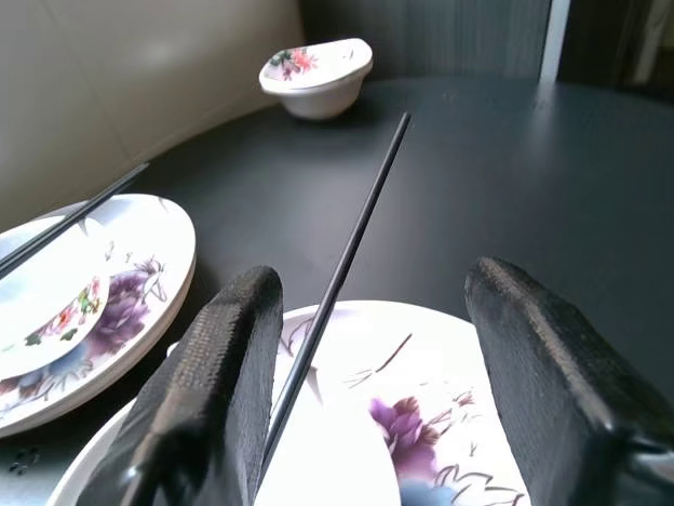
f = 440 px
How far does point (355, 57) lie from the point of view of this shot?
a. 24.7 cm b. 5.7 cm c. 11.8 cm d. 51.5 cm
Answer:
d
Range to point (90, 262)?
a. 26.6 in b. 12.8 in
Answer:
b
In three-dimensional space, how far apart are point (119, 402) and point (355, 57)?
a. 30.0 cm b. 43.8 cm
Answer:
b
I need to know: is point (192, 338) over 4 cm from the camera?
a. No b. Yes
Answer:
b
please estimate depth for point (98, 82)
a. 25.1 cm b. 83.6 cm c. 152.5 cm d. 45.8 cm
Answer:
d
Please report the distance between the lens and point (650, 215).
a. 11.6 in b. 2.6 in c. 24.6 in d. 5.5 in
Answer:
a
